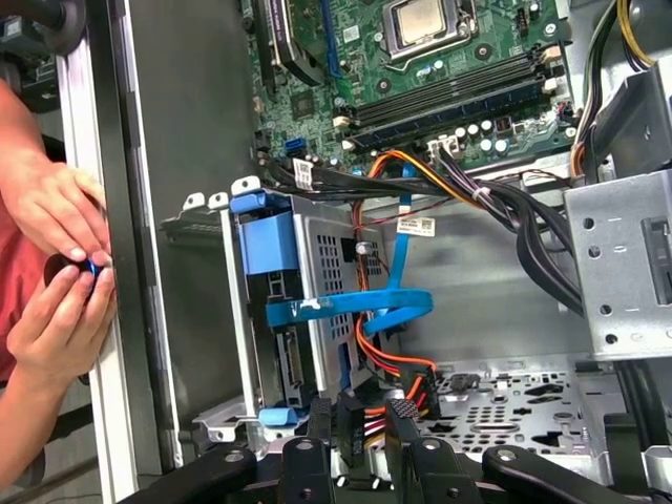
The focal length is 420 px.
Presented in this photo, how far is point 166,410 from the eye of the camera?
0.218m

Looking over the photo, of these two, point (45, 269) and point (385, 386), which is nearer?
point (385, 386)

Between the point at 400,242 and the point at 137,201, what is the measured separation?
160 mm

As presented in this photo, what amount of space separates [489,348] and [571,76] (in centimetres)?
19.9

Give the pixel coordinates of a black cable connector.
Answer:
[356,419]

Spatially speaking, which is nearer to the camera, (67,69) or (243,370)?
(243,370)

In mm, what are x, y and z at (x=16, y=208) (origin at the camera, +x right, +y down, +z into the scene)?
(-356, -56, 460)

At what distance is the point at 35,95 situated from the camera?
1795mm

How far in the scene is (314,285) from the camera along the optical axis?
212 millimetres

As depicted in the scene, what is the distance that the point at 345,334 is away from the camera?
24.1cm

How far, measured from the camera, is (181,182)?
0.267 metres

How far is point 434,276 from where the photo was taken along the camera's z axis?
329mm

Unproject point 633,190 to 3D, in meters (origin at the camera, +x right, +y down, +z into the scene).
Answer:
(0.101, -0.023, 0.139)

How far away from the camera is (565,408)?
21.4cm

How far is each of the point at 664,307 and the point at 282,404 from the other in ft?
0.531

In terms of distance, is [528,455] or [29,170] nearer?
[528,455]

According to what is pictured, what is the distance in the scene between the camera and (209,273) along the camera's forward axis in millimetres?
289

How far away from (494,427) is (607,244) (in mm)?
110
